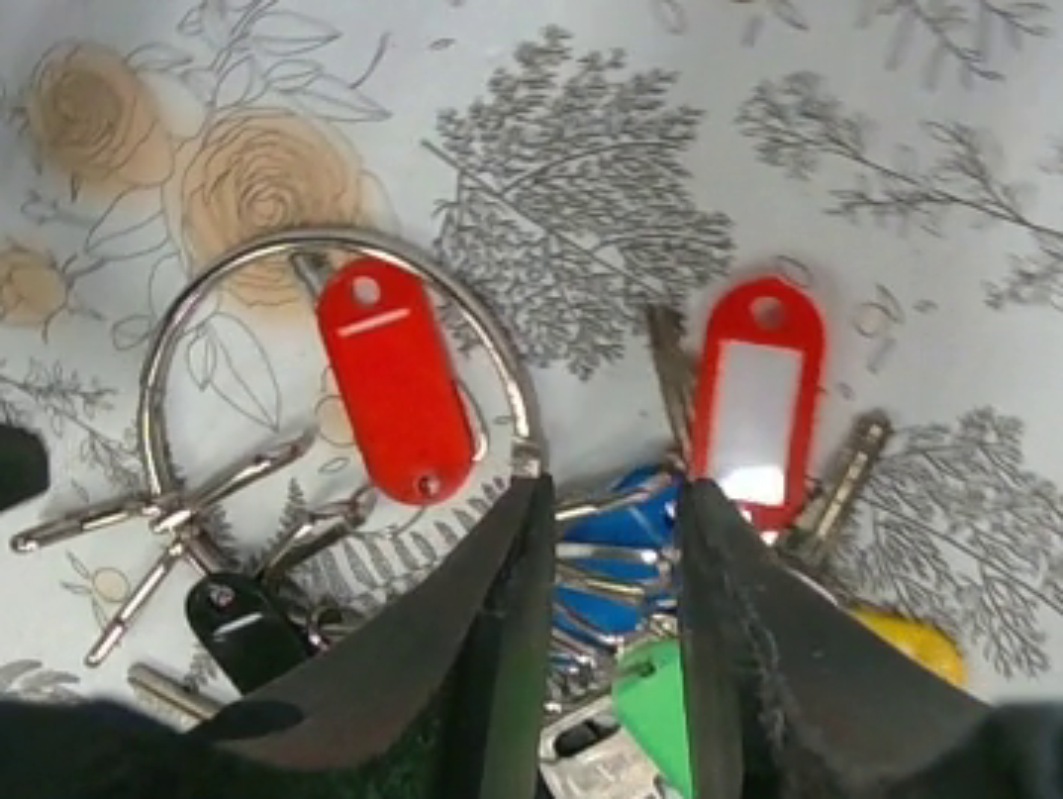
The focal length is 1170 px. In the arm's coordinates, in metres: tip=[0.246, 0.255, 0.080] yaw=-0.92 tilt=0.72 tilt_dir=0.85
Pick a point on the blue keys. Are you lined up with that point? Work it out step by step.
Blue keys: at (616, 524)
Going straight down, the gripper lands at: (687, 395)
Error right in the image ≈ -0.013 m
Error up in the image ≈ -0.025 m
Image right, in the arm's axes = (cos(yaw), sin(yaw)) = (cos(-0.92), sin(-0.92)) = (0.606, -0.796)
Image up, in the arm's axes = (-sin(yaw), cos(yaw)) = (0.796, 0.606)
Move = error right × image right + error up × image up = -0.013 × (0.606, -0.796) + (-0.025) × (0.796, 0.606) = (-0.028, -0.005) m
Target = tip + move = (0.246, 0.255) + (-0.028, -0.005) = (0.218, 0.250) m
Distance to move = √((-0.028)² + (-0.005)²) = 0.028 m
Lined up (within 0.02 m)? 0.028 ≥ 0.02, so no
